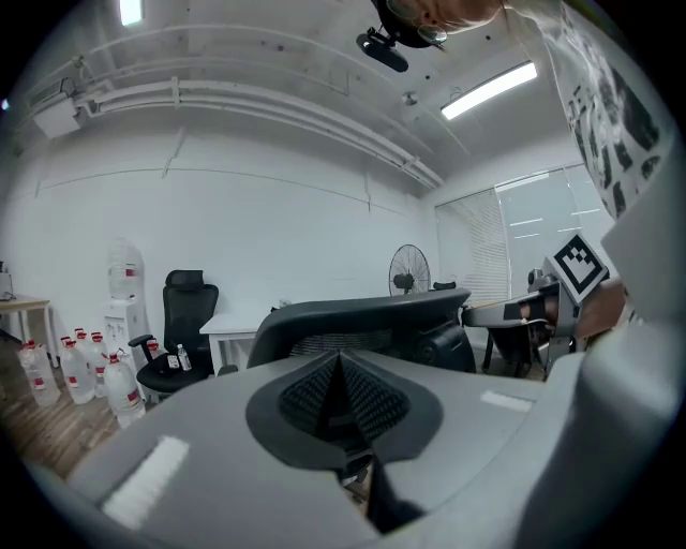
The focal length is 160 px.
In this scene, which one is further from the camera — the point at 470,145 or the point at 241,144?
the point at 470,145

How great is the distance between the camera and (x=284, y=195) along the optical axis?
168.0cm

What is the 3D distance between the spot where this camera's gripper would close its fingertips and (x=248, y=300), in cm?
161.9

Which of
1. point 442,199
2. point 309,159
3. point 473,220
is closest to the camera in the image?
point 309,159

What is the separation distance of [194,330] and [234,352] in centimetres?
47.0

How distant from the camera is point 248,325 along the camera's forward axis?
986 mm

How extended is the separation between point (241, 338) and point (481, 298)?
10.550 ft

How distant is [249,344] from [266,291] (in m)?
0.60

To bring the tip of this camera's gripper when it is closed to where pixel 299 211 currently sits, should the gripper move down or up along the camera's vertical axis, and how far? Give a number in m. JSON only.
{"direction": "up", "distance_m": 0.737}

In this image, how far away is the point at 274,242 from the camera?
1.60 meters

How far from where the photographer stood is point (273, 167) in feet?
5.34

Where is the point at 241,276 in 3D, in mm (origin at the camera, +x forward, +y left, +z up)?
(1420, 954, -48)

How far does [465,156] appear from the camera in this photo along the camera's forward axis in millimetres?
2163

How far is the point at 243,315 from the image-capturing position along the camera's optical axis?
4.154 feet

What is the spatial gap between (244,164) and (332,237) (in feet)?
4.40

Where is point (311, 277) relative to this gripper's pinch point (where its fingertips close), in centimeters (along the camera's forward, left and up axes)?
(167.3, 33.3, -1.4)

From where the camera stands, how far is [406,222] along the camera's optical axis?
9.059 feet

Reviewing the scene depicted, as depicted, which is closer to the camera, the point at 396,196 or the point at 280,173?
the point at 280,173

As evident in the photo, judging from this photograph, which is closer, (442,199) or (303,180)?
(303,180)

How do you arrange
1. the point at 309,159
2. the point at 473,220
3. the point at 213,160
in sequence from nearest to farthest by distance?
the point at 213,160
the point at 309,159
the point at 473,220

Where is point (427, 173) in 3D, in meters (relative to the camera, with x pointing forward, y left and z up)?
(2.331, -1.491, 1.689)

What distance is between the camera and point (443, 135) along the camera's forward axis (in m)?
2.34

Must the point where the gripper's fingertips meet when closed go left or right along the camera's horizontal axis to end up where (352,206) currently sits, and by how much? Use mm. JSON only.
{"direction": "right", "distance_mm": 155}

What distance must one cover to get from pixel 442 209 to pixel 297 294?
9.812 feet

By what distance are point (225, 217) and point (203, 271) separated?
0.59 m

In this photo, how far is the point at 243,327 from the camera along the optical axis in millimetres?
925

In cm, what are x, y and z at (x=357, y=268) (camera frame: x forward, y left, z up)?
(210.4, -22.4, 3.4)
